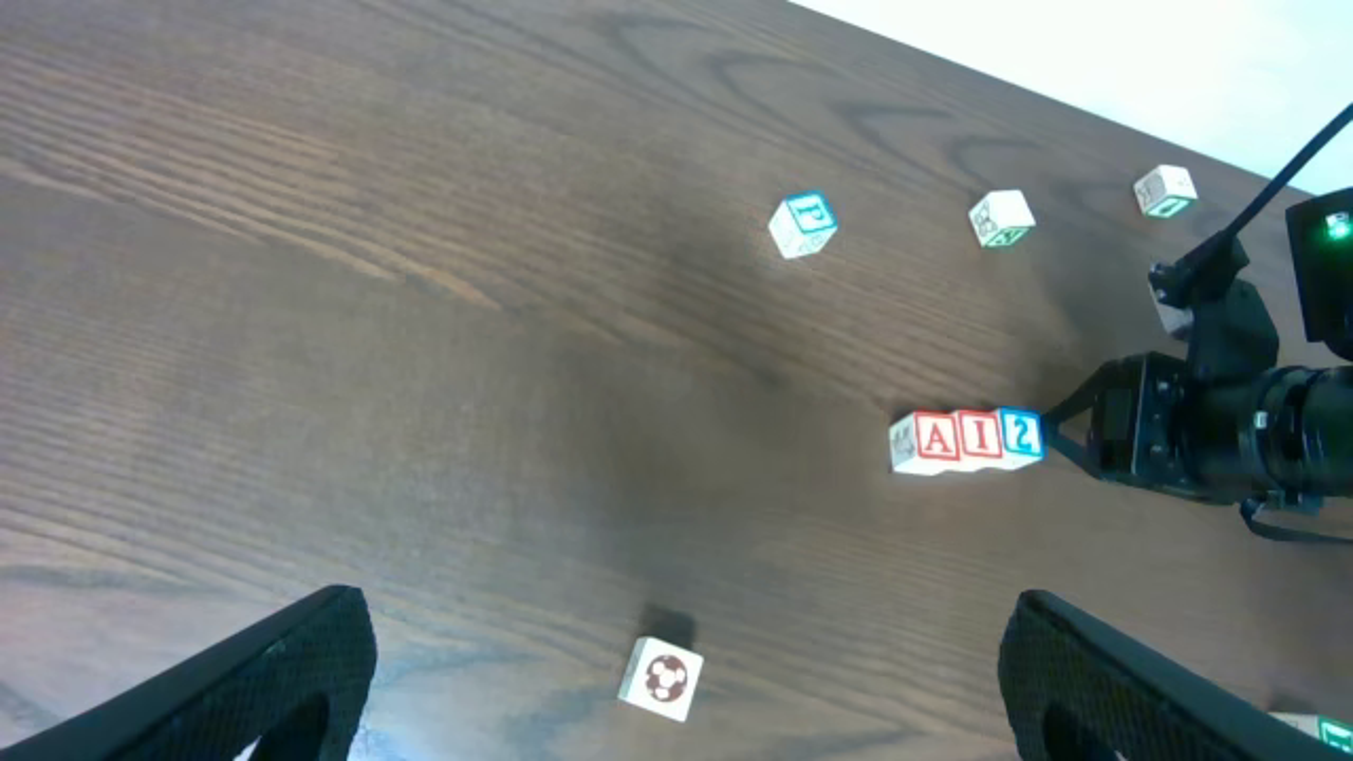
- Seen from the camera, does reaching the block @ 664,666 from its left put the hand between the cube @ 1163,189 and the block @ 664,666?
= no
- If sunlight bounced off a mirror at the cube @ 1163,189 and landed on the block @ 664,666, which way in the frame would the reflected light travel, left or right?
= left
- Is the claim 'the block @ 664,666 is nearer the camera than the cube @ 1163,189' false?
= no
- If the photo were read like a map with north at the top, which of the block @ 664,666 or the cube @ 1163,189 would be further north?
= the cube
